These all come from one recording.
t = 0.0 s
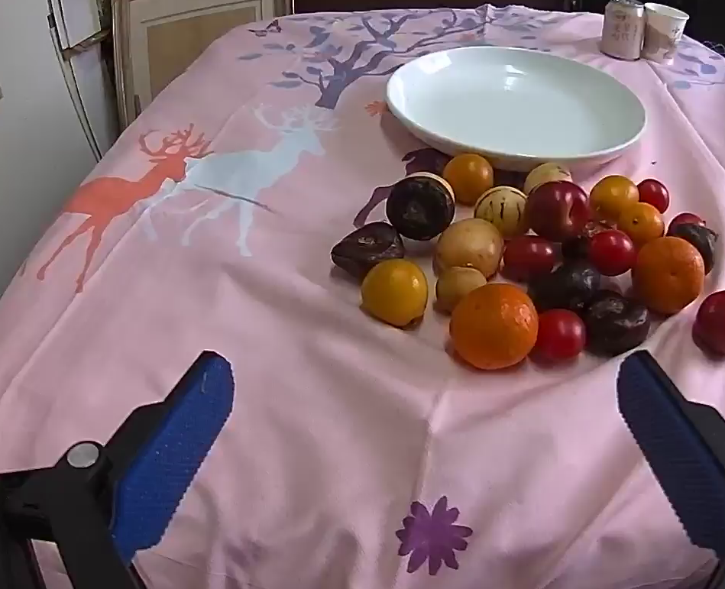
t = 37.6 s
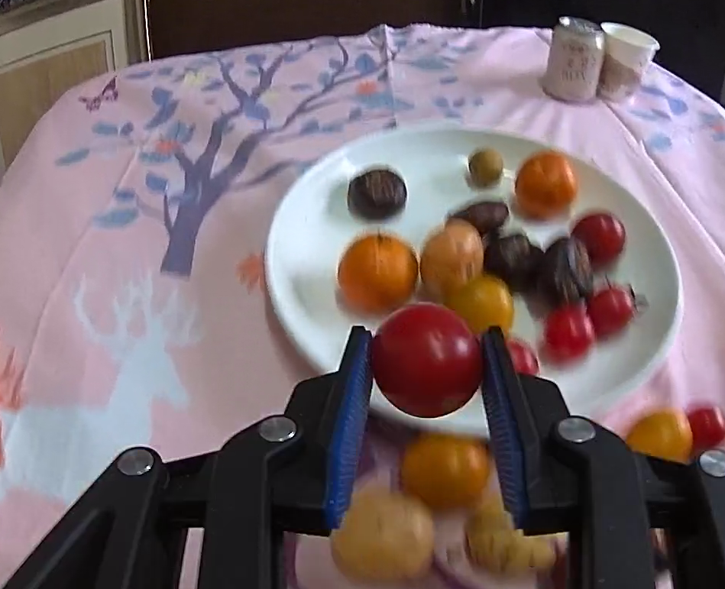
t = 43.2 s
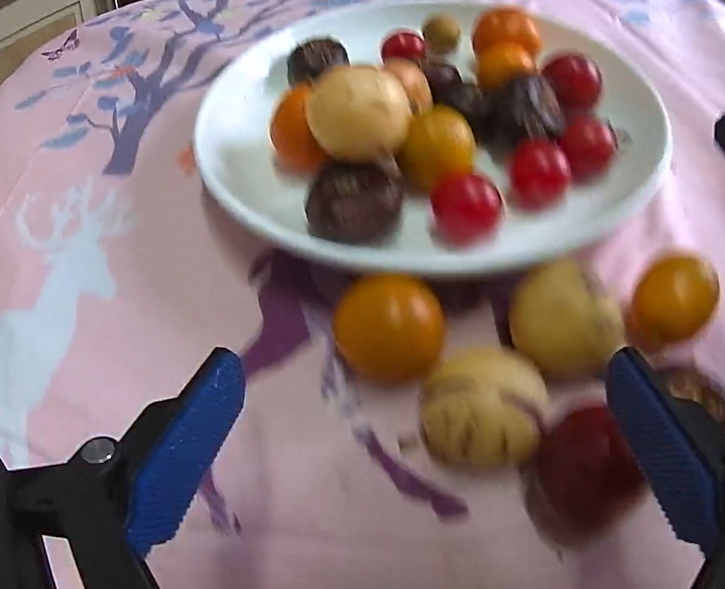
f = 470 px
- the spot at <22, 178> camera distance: 0.272 m
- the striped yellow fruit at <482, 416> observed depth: 0.129 m
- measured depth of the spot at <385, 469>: 0.152 m
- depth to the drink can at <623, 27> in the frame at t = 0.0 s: 0.519 m
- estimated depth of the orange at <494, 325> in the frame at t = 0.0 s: 0.225 m
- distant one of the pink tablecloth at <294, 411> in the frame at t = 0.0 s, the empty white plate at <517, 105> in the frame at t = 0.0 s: the empty white plate
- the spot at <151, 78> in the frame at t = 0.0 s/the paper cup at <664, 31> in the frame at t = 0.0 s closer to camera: the paper cup at <664, 31> in the frame at t = 0.0 s
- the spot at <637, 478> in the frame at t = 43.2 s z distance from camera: 0.106 m
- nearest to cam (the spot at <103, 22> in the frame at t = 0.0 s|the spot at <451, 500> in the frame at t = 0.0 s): the spot at <451, 500> in the frame at t = 0.0 s
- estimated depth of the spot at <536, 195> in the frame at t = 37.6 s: 0.303 m
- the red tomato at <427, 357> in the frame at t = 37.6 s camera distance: 0.112 m
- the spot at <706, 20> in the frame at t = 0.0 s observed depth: 0.974 m
